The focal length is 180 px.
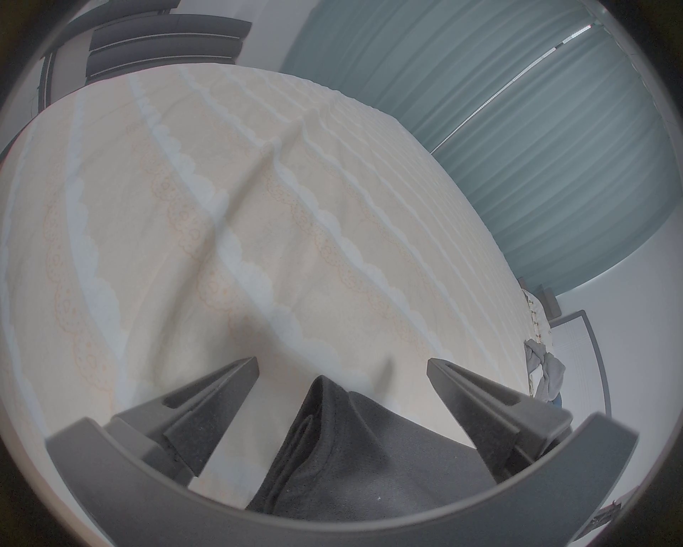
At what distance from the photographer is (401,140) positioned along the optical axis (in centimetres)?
55.3

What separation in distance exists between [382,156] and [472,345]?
341 mm

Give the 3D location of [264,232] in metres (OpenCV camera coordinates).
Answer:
(-0.047, -0.026, 0.108)

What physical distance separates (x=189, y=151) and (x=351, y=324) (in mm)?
171

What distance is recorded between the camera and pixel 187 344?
0.207 ft

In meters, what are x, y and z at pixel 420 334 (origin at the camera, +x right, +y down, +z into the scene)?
(0.070, 0.053, 0.149)

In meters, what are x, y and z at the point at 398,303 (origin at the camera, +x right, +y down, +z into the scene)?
(0.049, 0.025, 0.149)

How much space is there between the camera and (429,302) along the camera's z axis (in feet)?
0.583

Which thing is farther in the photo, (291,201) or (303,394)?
(291,201)

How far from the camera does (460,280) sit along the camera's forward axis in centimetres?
25.5

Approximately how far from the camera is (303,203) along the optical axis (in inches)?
5.41

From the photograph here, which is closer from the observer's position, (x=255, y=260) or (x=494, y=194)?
(x=255, y=260)

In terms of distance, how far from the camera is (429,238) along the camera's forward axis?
246 millimetres

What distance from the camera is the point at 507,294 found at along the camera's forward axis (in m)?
0.512

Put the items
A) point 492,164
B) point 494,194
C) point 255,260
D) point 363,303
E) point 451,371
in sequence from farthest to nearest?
point 494,194 > point 492,164 > point 363,303 > point 255,260 > point 451,371

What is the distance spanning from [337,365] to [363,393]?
0.083 feet

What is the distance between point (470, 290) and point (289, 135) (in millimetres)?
337

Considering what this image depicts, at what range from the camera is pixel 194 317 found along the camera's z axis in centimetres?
6.9

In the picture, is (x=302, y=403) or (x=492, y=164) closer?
(x=302, y=403)

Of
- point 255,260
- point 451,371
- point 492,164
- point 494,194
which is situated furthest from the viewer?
point 494,194

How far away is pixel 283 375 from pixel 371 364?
2.23 inches

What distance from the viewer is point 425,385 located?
128mm

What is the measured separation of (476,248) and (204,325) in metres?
0.567
